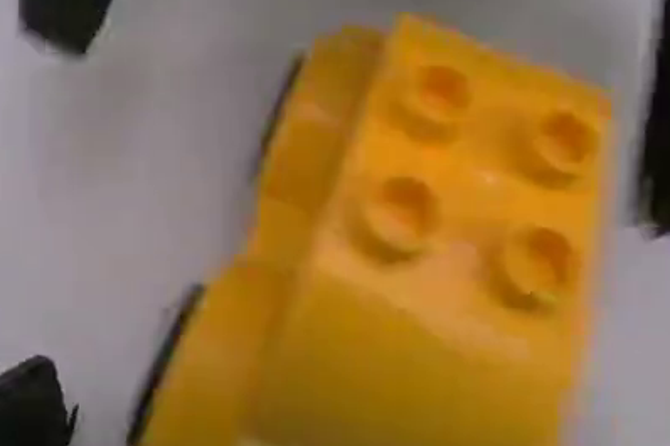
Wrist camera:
[request] Report fingertip-to-yellow block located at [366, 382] range. In inches, please. Leave out the unit.
[reply] 0.9
